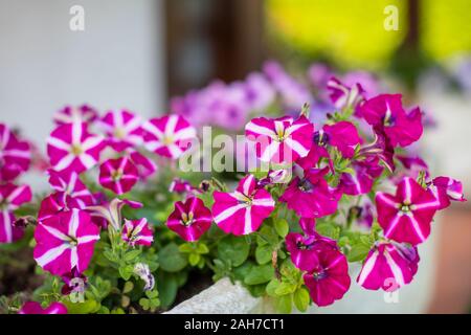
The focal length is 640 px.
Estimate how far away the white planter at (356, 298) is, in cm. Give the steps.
Edges: (163, 313), (435, 240)
True size ≈ 41.2 cm
Size in the image = √((435 - 163)² + (313 - 240)²) = 282 px
Distance from the camera = focal length × true size / size in the image = 640 × 41.2 / 282 = 93.5 cm
